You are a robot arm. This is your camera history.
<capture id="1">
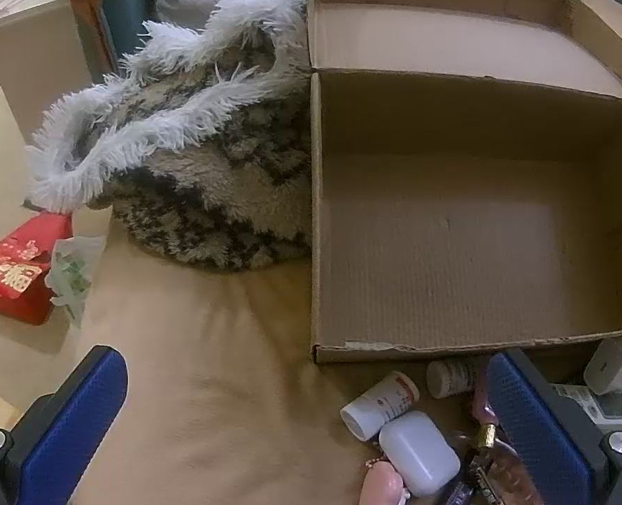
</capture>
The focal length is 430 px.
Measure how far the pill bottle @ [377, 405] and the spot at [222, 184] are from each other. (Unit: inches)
about 7.6 inches
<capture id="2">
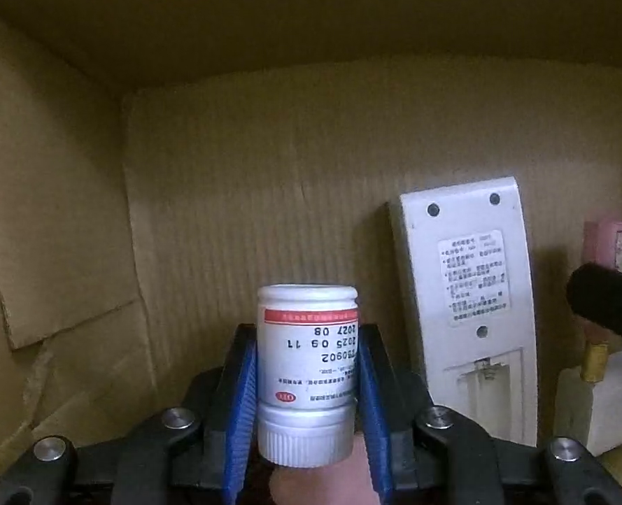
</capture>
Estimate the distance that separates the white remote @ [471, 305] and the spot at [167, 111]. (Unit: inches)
about 5.1 inches
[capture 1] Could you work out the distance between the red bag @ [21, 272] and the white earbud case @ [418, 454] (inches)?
about 35.2 inches
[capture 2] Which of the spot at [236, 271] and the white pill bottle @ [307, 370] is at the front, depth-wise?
the white pill bottle @ [307, 370]
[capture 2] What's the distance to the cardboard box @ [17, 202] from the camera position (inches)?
about 3.2 inches
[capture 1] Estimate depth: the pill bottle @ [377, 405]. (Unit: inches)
about 10.1 inches
